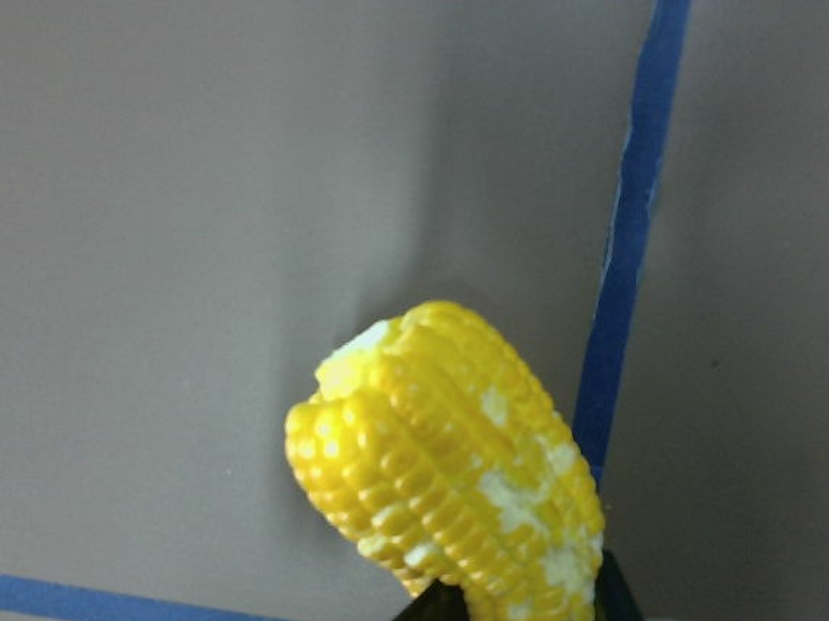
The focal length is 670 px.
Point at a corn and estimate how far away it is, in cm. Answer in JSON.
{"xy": [430, 446], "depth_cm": 12.5}
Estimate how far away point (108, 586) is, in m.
0.180
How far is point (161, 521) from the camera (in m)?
0.178
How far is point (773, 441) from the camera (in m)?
0.176
